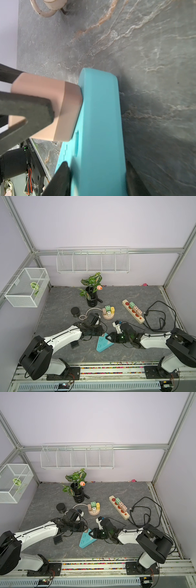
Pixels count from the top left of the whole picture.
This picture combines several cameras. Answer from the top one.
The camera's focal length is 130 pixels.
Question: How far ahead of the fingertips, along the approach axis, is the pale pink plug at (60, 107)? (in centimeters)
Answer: 1.3 cm

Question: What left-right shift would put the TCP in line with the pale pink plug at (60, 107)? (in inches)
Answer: 0.9 in left

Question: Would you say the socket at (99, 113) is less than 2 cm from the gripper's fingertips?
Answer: no

